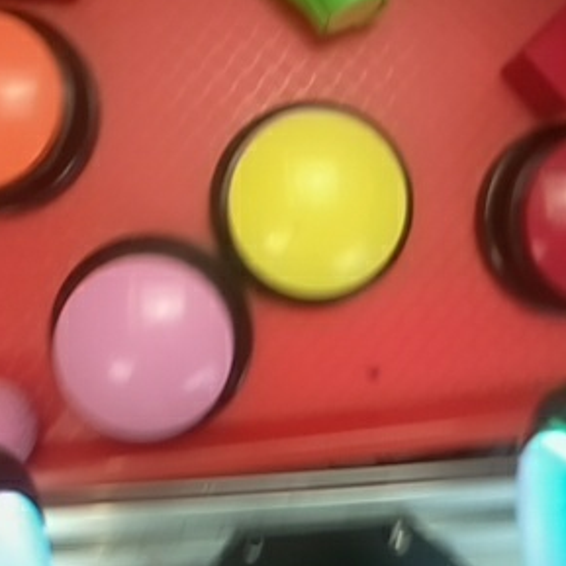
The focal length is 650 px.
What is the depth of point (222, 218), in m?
0.262
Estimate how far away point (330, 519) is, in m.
0.266
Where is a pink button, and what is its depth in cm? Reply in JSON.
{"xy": [151, 341], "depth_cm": 25.0}
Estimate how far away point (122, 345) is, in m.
0.249
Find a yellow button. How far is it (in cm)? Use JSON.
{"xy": [316, 190], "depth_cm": 24.9}
